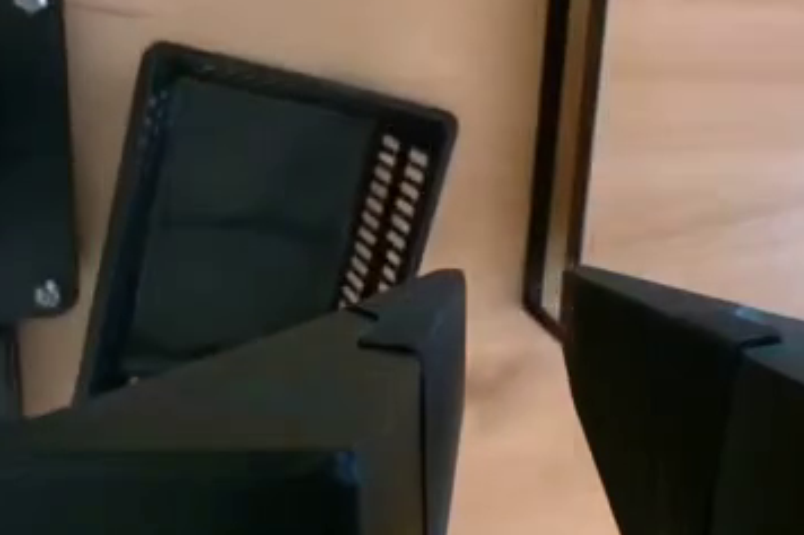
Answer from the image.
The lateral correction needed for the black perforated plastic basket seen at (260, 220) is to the left.
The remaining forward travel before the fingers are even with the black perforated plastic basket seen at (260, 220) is 0.188 meters.
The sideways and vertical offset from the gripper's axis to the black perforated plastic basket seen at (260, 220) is 0.085 meters left and 0.067 meters down.
